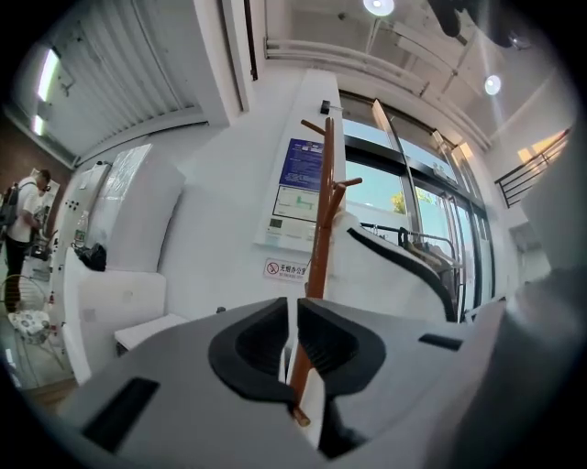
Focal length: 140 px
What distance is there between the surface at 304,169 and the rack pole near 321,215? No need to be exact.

0.72 meters

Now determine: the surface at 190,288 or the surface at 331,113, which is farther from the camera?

the surface at 331,113

